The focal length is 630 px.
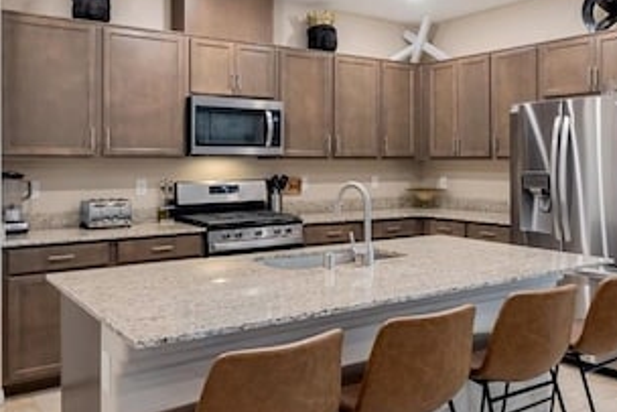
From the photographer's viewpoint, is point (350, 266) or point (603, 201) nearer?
point (350, 266)

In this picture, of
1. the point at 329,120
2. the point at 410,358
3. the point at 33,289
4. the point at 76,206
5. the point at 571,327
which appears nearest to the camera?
the point at 410,358

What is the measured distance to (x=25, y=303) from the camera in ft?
11.9

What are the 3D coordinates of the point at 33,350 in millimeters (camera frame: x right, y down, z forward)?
(-1549, 800, 3666)

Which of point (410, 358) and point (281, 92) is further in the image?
point (281, 92)

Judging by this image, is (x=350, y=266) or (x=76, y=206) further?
(x=76, y=206)

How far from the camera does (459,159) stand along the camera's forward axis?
221 inches

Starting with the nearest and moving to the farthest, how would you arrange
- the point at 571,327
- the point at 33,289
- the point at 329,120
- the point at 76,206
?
the point at 571,327
the point at 33,289
the point at 76,206
the point at 329,120

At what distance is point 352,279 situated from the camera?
2.37m

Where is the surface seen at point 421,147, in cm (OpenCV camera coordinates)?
(103, -55, 568)

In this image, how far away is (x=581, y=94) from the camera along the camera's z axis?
4.24 metres

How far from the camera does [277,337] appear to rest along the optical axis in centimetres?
217

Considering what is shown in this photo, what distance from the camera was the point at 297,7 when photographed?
17.4ft

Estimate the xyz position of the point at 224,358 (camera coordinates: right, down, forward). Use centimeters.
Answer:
(-20, 37, 158)

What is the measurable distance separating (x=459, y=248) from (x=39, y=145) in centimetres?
258

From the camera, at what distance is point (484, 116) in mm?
5032

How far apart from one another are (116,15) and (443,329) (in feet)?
11.5

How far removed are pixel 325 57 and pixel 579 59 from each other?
6.35ft

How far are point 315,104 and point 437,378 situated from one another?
132 inches

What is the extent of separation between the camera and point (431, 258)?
9.22ft

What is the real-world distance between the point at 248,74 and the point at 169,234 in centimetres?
137

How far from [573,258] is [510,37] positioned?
3.03 m

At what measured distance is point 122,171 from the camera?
14.8 feet
